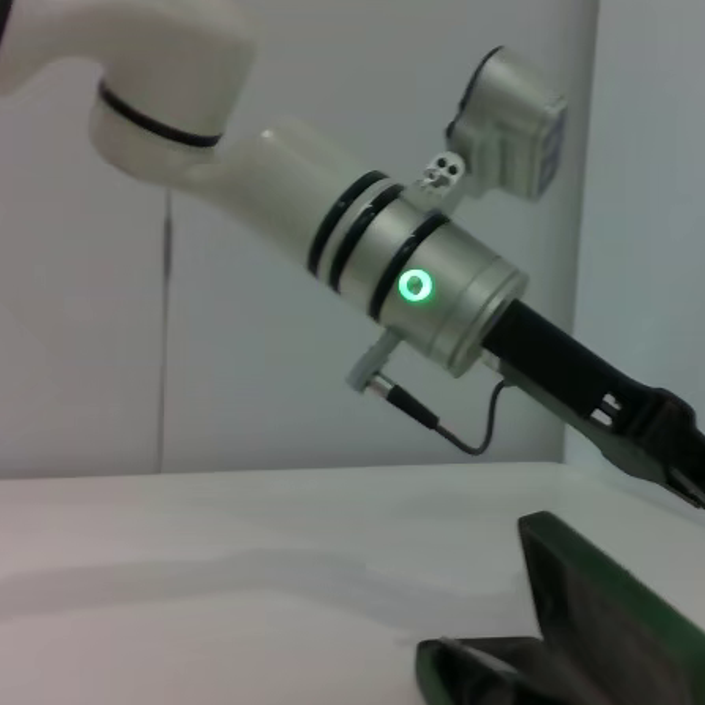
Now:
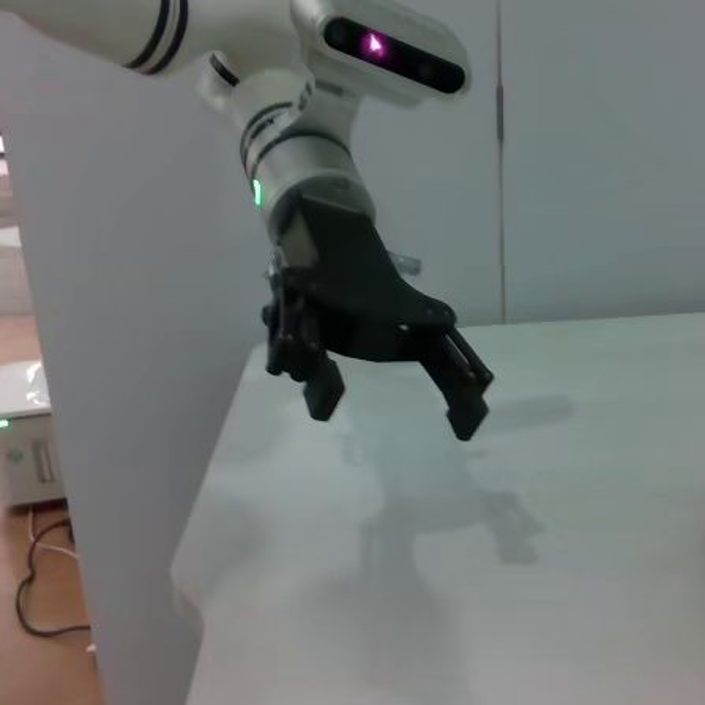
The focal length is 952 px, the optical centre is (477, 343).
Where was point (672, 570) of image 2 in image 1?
out of view
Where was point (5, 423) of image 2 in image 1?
out of view
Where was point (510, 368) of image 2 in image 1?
[171, 522]
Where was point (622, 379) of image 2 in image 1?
[292, 532]
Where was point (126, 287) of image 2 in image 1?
out of view
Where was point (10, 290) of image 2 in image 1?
out of view
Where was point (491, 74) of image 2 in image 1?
[163, 205]
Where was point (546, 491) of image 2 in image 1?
[203, 656]
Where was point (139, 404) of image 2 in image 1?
out of view
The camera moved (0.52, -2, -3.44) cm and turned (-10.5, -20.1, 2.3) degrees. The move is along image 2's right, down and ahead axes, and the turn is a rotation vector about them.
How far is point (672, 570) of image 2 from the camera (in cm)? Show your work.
Match in image 1: out of view, so can't triangulate
Estimated depth ≈ 45.5 cm
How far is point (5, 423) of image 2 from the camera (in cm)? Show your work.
Match in image 1: out of view, so can't triangulate
Estimated depth ≈ 153.2 cm
